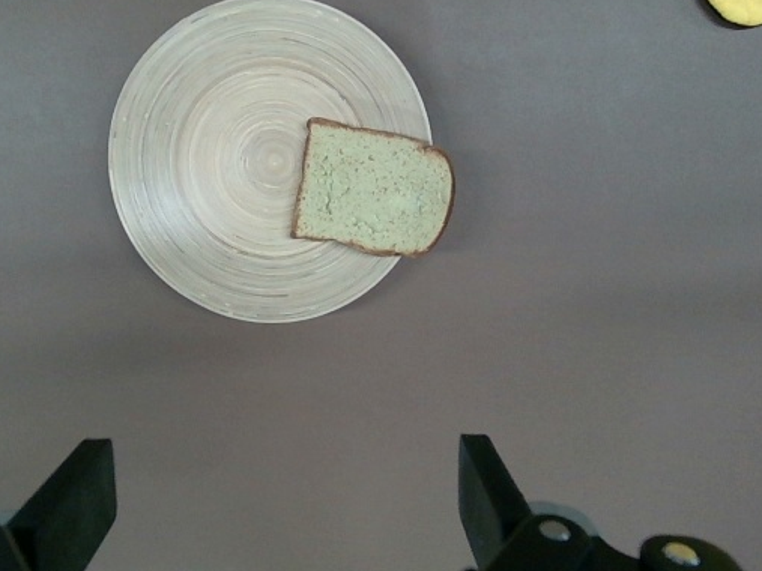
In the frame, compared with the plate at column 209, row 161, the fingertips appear lower.
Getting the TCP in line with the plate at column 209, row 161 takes 0.104 meters to the left and 0.091 meters up.
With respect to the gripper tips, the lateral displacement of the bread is 0.054 meters to the right.
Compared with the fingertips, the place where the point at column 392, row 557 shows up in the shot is lower.
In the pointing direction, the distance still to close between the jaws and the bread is 0.371 meters.
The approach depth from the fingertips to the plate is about 0.411 meters.
